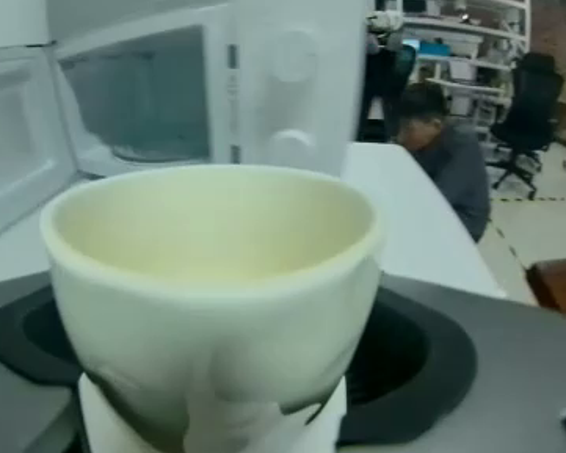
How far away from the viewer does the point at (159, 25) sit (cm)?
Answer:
16.4 cm
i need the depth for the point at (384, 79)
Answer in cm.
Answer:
143.1 cm
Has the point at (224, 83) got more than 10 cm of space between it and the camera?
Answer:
yes
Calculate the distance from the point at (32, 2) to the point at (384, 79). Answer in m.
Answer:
2.013 m
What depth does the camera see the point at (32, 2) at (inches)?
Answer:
10.7 in
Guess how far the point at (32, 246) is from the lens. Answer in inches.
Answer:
7.9 in
